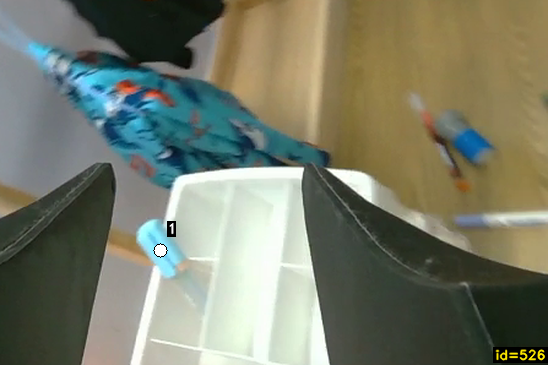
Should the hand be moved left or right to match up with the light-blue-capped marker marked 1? Left for the light-blue-capped marker marked 1.
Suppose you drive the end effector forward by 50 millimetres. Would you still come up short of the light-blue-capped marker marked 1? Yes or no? Yes
